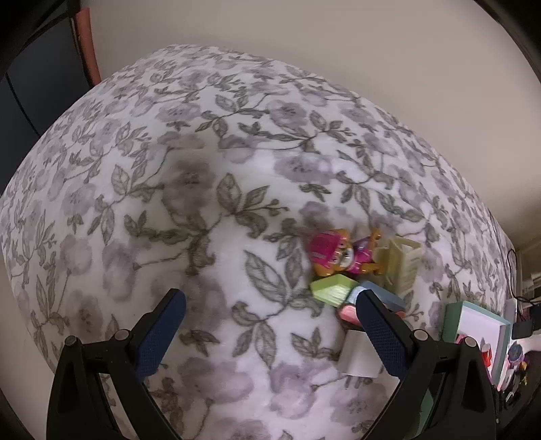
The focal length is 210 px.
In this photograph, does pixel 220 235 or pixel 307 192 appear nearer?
pixel 220 235

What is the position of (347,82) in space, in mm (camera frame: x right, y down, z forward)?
(170, -329, 345)

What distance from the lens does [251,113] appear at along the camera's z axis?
270mm

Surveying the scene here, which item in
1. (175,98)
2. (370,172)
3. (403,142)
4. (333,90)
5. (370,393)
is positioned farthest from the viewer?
(333,90)

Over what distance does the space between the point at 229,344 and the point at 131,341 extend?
0.383 ft

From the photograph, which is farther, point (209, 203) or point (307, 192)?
point (307, 192)

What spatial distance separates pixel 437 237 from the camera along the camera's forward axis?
0.762ft

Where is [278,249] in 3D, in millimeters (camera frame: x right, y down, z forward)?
(9, 16, 201)

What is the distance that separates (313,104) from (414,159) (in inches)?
8.06

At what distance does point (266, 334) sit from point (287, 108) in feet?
1.016

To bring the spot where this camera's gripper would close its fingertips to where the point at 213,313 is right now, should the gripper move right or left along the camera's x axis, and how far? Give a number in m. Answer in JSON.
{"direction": "left", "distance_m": 0.049}

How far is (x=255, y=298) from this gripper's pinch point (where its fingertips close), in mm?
57

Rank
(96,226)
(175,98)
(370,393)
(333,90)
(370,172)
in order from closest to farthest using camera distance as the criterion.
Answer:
(370,393), (96,226), (370,172), (175,98), (333,90)

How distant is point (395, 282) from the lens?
0.570 ft

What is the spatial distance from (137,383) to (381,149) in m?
0.373

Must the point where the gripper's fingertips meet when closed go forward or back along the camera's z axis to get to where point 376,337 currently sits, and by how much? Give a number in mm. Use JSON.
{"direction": "back", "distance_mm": 49}

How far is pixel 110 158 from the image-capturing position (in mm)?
214

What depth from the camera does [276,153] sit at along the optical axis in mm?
228

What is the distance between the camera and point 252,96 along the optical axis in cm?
28.9

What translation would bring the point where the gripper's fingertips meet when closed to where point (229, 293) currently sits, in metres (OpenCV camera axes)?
(-0.036, 0.020, 0.048)

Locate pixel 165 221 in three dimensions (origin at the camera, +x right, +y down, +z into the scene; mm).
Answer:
(-106, -12, 194)

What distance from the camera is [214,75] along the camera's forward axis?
309mm

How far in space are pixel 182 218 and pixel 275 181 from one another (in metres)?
0.109

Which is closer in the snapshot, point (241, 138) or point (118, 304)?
point (118, 304)

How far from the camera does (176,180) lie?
21.2 centimetres

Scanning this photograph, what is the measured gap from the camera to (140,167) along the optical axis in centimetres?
21.2

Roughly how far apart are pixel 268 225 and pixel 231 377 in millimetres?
151
